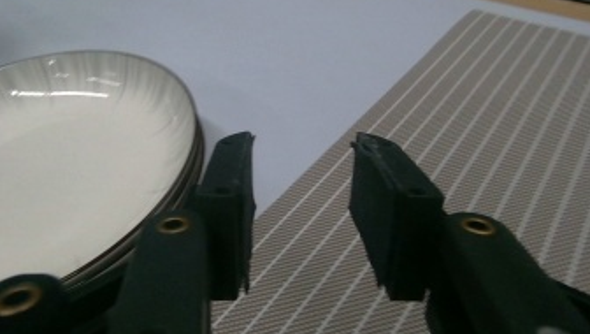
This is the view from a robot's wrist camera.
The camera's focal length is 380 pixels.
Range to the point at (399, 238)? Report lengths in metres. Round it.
0.08 metres

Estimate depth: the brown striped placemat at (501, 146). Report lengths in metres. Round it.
0.25 metres

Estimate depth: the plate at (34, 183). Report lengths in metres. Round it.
0.22 metres

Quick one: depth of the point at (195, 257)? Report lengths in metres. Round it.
0.06 metres

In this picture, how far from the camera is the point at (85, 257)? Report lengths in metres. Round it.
0.19 metres

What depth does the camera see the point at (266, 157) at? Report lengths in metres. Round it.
0.25 metres

